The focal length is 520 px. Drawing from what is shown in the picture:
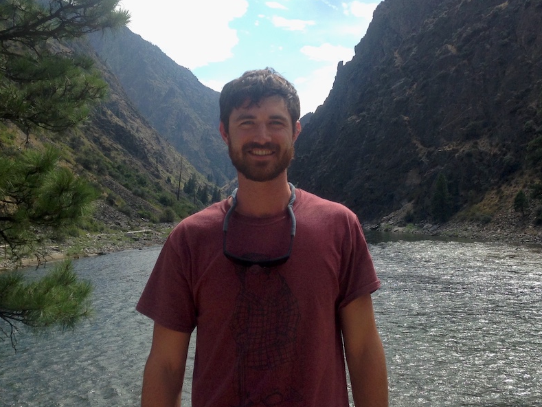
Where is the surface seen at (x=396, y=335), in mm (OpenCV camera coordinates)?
(3490, 3636, 14458)

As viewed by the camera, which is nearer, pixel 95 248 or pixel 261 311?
pixel 261 311

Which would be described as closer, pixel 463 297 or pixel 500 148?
pixel 463 297

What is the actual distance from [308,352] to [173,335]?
0.72m

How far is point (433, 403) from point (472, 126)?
71.5m

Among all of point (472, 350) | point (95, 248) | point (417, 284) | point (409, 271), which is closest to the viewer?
point (472, 350)

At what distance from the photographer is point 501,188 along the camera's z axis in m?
60.1

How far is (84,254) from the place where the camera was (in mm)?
45595

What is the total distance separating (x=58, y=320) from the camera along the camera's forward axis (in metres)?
5.39

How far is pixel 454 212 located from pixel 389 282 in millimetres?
46706

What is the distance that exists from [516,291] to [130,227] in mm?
62483

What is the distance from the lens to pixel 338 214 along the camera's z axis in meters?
2.81

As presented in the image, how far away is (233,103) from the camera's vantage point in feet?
9.62

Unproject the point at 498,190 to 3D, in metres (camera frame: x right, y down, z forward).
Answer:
(27.44, -1.60, 60.65)

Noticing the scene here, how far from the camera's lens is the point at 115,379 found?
487 inches

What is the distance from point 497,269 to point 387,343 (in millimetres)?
14502

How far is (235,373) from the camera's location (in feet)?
8.65

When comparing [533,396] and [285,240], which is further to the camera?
[533,396]

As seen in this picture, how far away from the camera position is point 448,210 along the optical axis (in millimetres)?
67008

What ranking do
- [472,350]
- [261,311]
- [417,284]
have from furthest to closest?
1. [417,284]
2. [472,350]
3. [261,311]

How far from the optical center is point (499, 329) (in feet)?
47.3

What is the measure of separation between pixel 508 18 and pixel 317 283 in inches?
3412

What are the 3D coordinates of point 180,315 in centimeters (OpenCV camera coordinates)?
(-47, 58, 279)
